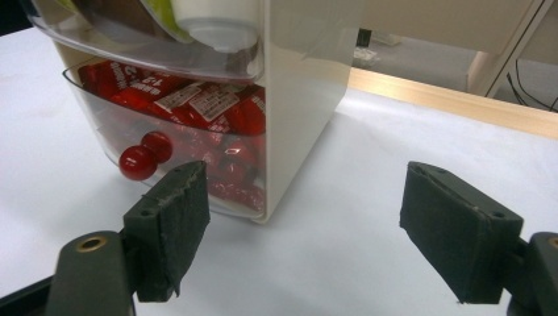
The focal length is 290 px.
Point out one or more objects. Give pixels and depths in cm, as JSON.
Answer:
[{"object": "red ball handle", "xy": [138, 162], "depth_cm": 13.6}]

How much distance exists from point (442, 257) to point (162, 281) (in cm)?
7.4

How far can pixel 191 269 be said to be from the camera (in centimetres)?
15.9

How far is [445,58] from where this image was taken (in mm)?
1888

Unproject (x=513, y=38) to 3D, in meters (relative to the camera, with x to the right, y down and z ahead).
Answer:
(0.968, -0.489, 1.168)

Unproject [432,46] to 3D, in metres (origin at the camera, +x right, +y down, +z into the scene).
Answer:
(1.099, -0.794, 2.030)

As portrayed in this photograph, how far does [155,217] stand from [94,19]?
9.1cm

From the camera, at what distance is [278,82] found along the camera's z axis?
109mm

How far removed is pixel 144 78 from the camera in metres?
0.175

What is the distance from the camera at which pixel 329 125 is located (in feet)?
0.849

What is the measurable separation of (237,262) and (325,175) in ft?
0.296

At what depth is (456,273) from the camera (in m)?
0.074

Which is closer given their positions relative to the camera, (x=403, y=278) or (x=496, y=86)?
(x=403, y=278)

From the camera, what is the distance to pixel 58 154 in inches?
8.80

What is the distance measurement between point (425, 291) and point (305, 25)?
0.487 feet

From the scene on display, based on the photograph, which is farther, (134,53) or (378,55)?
(378,55)

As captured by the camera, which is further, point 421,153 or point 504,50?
point 504,50

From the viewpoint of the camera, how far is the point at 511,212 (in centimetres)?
6.6
